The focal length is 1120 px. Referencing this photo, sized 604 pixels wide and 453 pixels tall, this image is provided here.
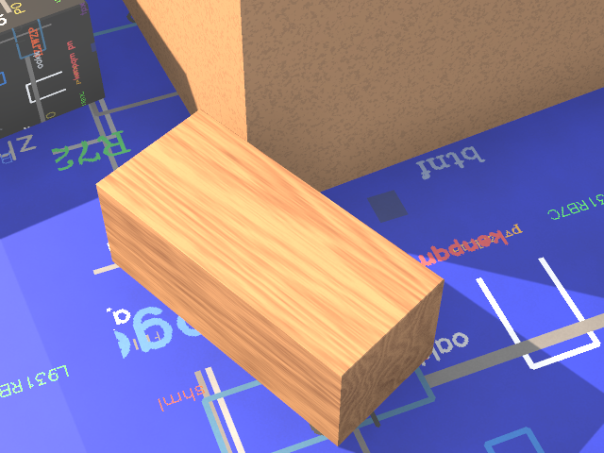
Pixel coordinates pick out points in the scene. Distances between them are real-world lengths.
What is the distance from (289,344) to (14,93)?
196 mm

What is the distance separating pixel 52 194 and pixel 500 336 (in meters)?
0.207

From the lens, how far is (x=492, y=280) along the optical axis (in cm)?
47.1

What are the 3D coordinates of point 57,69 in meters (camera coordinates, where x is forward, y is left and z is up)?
(0.510, 0.112, 0.072)

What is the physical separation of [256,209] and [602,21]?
192 mm

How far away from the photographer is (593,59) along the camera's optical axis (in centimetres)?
52.4

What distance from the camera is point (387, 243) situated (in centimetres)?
41.9

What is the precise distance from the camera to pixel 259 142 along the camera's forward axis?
0.458 meters

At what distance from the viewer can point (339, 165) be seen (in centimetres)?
49.4

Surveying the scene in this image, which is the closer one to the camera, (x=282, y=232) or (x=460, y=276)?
(x=282, y=232)

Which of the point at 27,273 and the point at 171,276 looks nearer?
the point at 171,276

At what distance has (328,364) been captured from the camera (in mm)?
386

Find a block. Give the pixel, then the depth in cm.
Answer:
[272,272], 41.1 cm

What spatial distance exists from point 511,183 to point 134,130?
17.7cm

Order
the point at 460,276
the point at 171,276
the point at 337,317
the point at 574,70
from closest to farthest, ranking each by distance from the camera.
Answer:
the point at 337,317 < the point at 171,276 < the point at 460,276 < the point at 574,70

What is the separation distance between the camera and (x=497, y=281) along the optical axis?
0.471 metres

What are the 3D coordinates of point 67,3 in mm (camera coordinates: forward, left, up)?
(493, 103, 98)

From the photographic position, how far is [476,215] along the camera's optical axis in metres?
0.494
